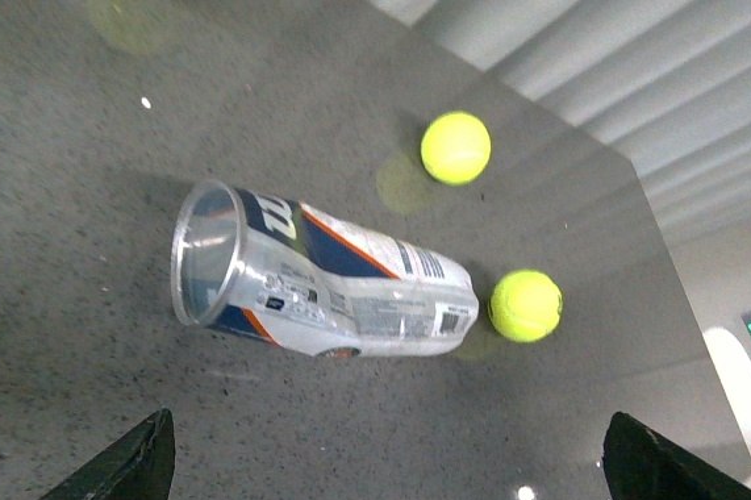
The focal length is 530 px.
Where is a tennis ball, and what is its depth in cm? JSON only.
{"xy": [455, 144], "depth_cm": 49.2}
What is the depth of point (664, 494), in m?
0.083
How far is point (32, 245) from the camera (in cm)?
25.8
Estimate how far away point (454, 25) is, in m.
0.644
